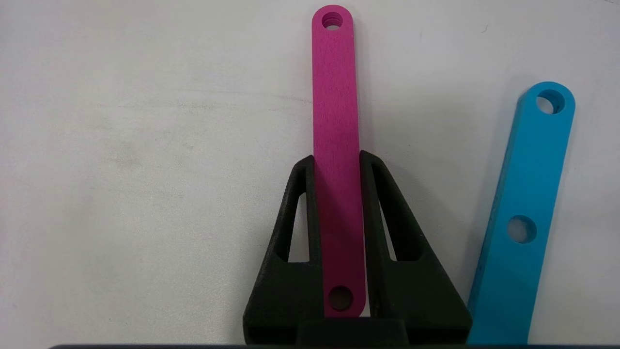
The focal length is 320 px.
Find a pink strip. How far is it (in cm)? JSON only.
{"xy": [334, 88], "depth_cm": 12.9}
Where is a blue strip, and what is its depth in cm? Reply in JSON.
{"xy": [502, 297], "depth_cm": 10.6}
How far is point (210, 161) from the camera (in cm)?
13.6
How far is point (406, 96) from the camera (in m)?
0.13
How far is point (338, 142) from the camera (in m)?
0.12
